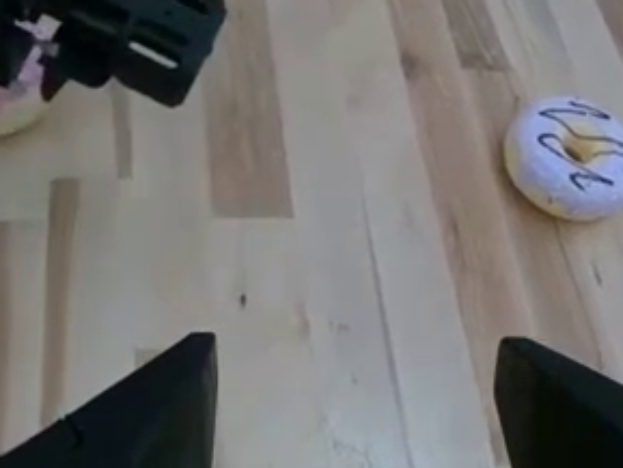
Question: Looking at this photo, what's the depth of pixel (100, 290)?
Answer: around 14.0 inches

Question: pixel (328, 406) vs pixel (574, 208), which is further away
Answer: pixel (574, 208)

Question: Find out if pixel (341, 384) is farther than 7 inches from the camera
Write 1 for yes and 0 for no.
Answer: 1

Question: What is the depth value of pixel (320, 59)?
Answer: around 18.3 inches

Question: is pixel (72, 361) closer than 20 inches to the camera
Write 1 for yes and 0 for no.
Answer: 1

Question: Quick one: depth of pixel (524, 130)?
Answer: around 17.0 inches

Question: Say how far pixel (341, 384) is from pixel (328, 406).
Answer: around 0.5 inches

